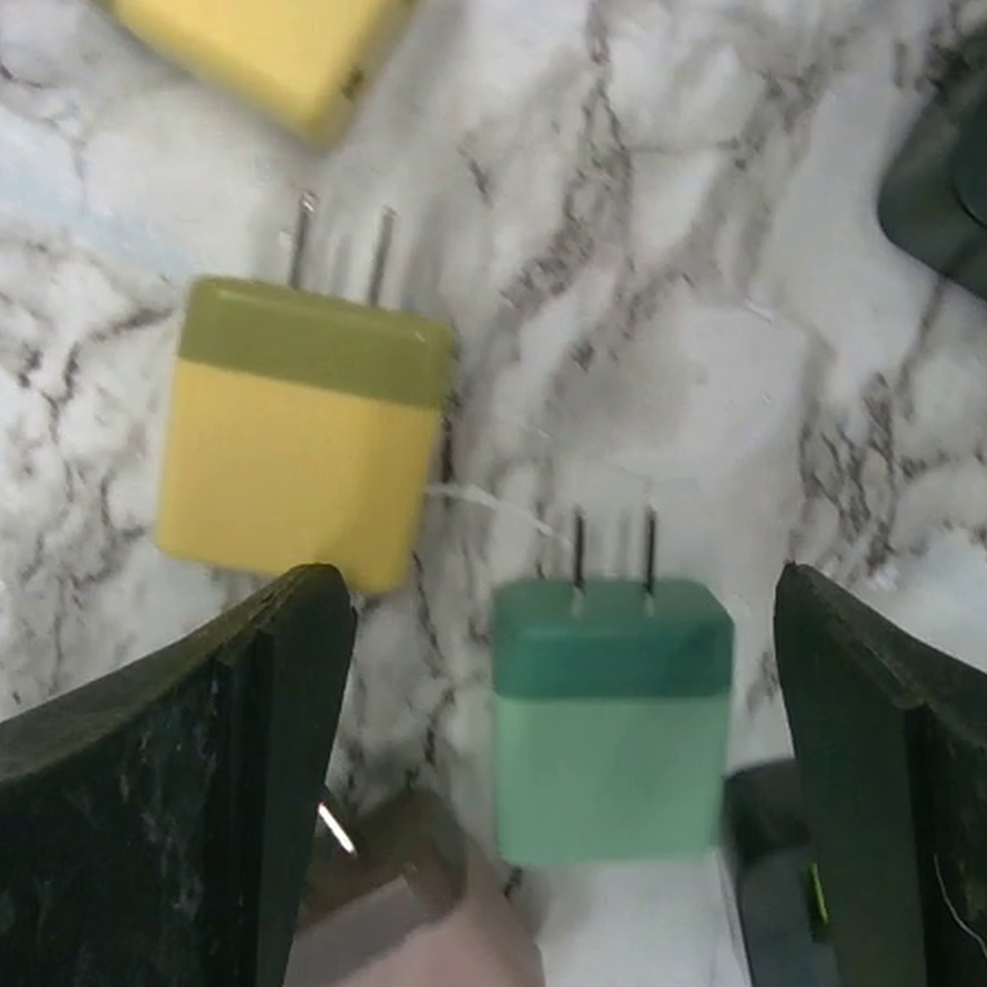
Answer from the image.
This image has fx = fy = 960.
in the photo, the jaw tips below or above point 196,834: above
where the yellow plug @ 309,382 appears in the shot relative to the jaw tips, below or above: above
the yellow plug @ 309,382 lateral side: left
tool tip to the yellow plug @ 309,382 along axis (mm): 22
